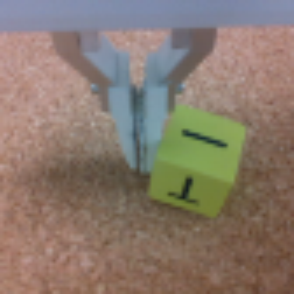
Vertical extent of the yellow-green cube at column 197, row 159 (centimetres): 3.9
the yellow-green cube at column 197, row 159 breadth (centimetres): 3.2
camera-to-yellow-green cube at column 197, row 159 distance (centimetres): 15.5
